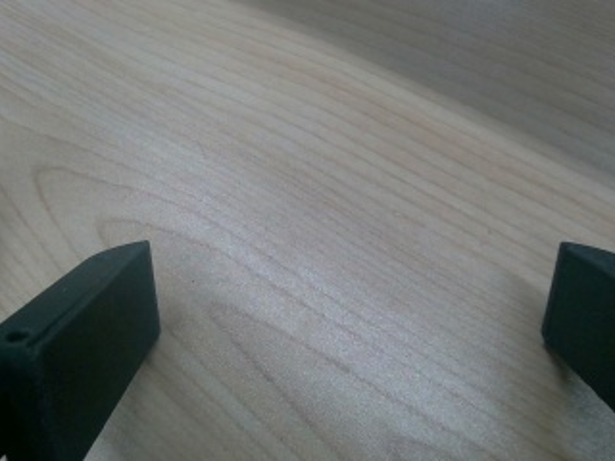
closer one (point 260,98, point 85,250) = point 85,250
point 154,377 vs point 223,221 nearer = point 154,377
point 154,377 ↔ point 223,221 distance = 5.5 cm
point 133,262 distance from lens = 8.3 cm
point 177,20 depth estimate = 20.0 cm
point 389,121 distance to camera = 16.9 cm
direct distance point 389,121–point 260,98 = 5.4 cm
